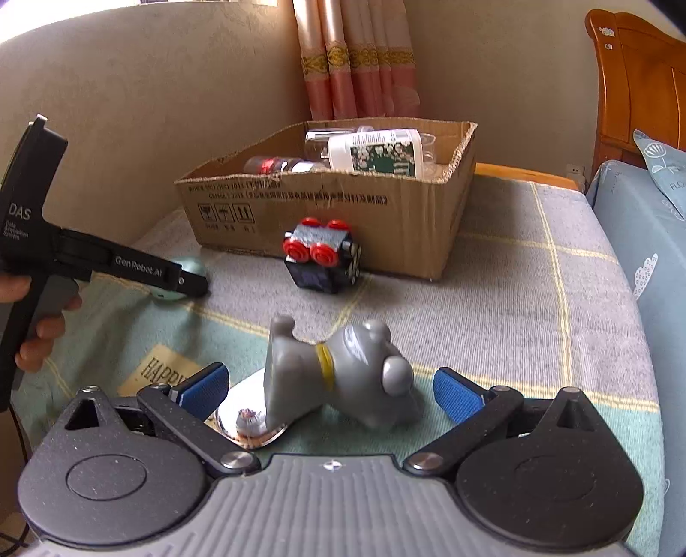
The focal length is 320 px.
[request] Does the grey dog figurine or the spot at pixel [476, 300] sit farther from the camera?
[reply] the spot at pixel [476, 300]
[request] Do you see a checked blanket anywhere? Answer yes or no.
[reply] Yes.
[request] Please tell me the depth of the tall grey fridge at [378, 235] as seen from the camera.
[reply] I don't see the tall grey fridge anywhere in the frame.
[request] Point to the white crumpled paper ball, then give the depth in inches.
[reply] I don't see a white crumpled paper ball.
